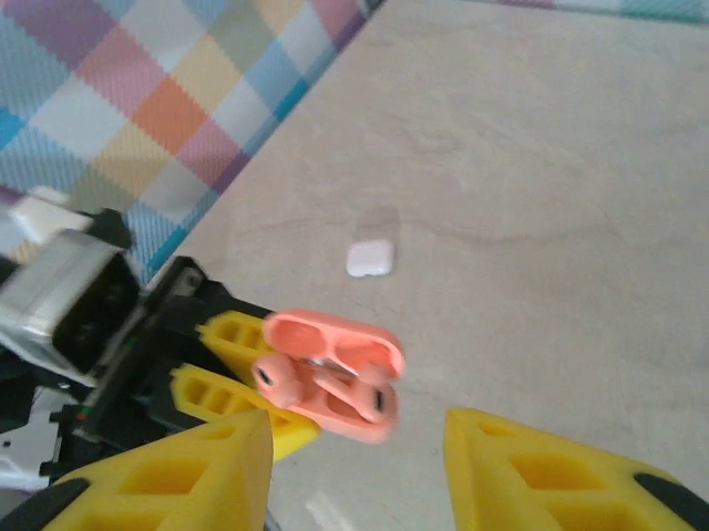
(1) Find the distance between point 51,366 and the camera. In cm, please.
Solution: 16.2
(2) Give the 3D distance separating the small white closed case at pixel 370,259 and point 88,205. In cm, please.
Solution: 43.8
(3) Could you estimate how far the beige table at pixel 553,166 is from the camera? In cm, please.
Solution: 47.8
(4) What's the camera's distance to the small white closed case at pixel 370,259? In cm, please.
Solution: 50.8
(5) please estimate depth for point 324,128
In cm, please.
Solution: 67.6
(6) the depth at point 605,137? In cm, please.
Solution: 46.6
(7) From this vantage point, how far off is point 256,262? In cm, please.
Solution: 61.3
